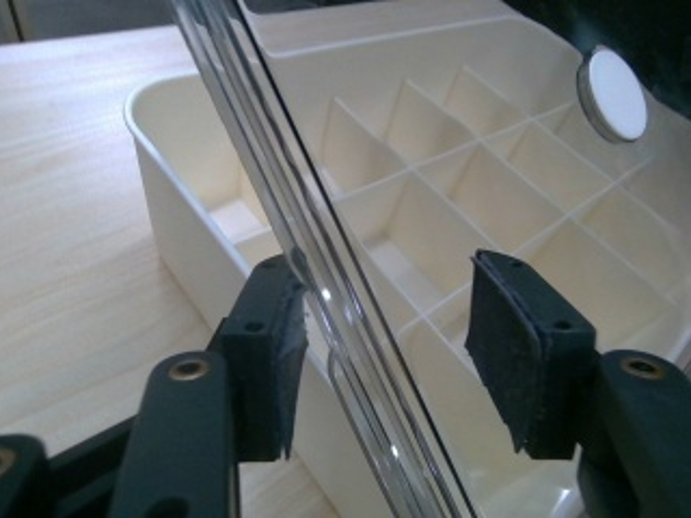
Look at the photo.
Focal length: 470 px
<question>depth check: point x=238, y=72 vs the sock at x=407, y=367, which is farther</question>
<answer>Sock not found.</answer>
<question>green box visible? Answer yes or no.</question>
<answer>No.</answer>
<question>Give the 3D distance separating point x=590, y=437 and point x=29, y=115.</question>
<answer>302 mm.</answer>
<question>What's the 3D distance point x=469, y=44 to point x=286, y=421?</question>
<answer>299 mm.</answer>
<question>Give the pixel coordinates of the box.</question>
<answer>x=178, y=206</answer>
